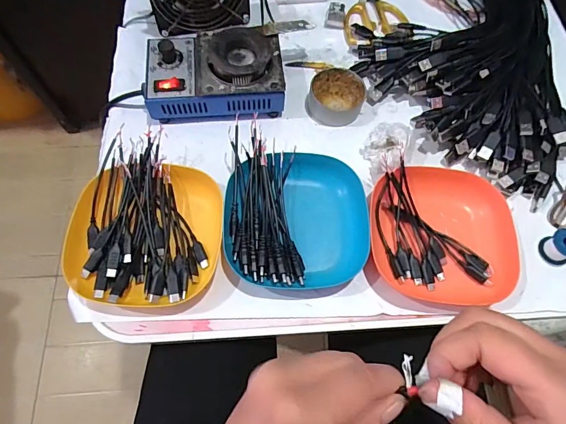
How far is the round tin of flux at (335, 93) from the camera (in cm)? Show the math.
Opposite edges: (306, 98), (365, 97)
True size ≈ 7.1 cm
Size in pixels = sqrt((365 - 306)^2 + (98 - 97)^2) = 59 px
Focal length ≈ 390 px
Depth = focal length * true size / size in pixels = 390 * 7.1 / 59 = 46.9 cm
